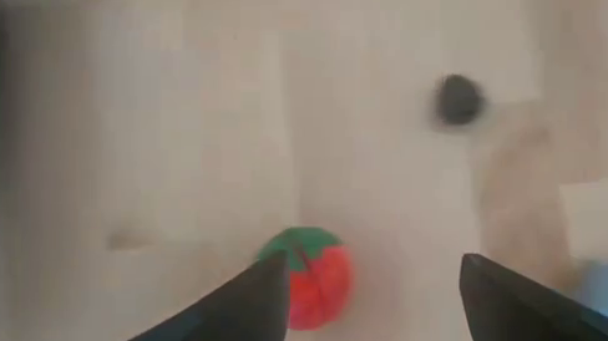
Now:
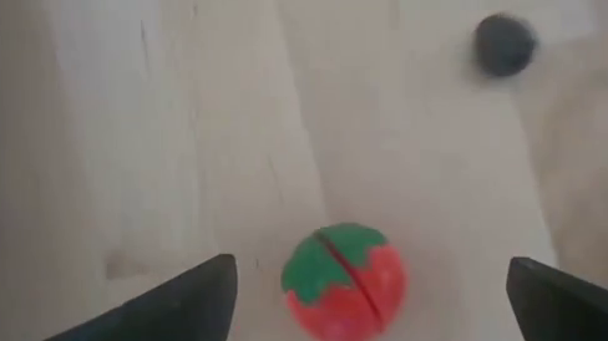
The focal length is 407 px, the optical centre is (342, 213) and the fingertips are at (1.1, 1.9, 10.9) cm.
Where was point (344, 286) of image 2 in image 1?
[302, 277]
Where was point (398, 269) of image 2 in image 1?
[345, 268]
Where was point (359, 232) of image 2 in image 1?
[319, 234]
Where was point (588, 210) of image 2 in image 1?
[518, 242]
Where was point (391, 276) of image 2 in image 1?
[339, 273]
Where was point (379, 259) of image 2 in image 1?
[330, 258]
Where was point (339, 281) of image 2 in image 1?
[299, 272]
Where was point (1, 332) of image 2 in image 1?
[18, 284]
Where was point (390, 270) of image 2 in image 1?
[338, 268]
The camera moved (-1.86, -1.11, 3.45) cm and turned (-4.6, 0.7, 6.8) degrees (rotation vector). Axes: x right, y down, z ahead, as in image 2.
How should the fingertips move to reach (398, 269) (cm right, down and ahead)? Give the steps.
Same point in image 1: (345, 268)
Lens distortion: small
Without the rotation = (345, 268) rotated by (4.6, -0.7, -6.8) degrees = (345, 235)
Shift in x = 345 - 398 = -53 px
Pixels from centre = 345 - 342 = 3 px
Depth = (focal length * move right - pixels from centre * move ahead) / shift = (407 * (-1.86) - 3 * 3.45) / (-53) = (-757.02 - 10.35) / (-53) = -767.37 / (-53) = 14.5 cm
Right of the camera = (x - centre x) * depth / focal length = (398 - 342) * 14.5 / 407 = 2.0 cm
Down from the camera = (y - centre y) * depth / focal length = (269 - 213) * 14.5 / 407 = 2.0 cm
From the fingertips = (right, down, depth) - fingertips = (2.0, 2.0, 14.5) - (1.1, 1.9, 10.9) = (0.9, 0.1, 3.6) cm
Between the fingers? no
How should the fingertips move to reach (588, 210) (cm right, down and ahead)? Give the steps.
Same point in image 1: (518, 242)
Lens distortion: small
Without the rotation = (518, 242) rotated by (4.6, -0.7, -6.8) degrees = (512, 189)
Shift in x = 512 - 588 = -76 px
Pixels from centre = 512 - 342 = 170 px
Depth = (focal length * move right - pixels from centre * move ahead) / shift = (407 * (-1.86) - 170 * 3.45) / (-76) = (-757.02 - 586.5) / (-76) = -1343.52 / (-76) = 17.7 cm
Right of the camera ~ 10.9 cm
Down from the camera ~ -0.1 cm
From the fingertips = (right, down, depth) - fingertips = (10.9, -0.1, 17.7) - (1.1, 1.9, 10.9) = (9.8, -2.0, 6.8) cm
Between the fingers? no
